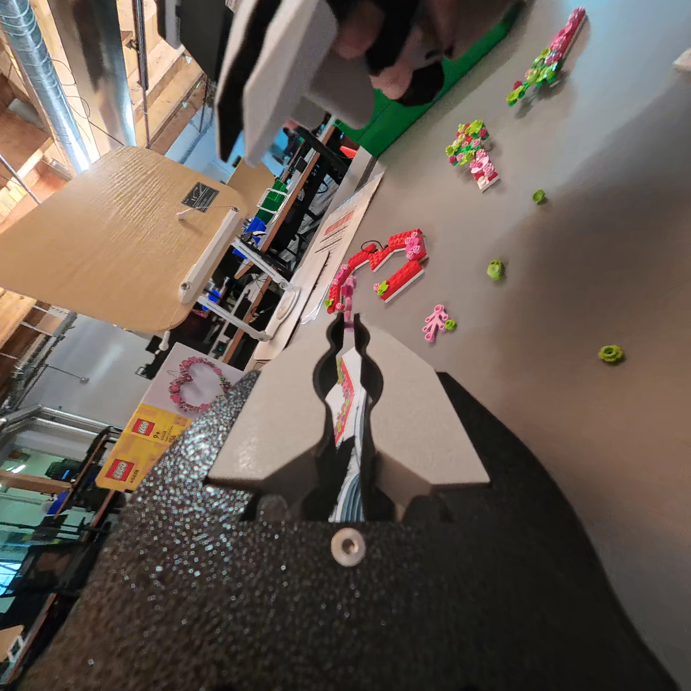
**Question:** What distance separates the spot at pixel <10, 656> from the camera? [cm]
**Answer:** I'd estimate 296.6 centimeters.

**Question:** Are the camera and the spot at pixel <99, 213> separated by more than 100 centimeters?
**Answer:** No

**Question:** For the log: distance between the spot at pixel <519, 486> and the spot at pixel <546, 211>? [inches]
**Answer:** Around 7.7 inches, point to point.

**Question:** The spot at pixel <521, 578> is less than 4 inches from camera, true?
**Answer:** Yes

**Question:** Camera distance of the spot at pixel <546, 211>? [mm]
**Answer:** Roughly 190 millimeters from the viewpoint.

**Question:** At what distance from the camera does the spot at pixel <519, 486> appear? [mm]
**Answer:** 63 millimeters, roughly.

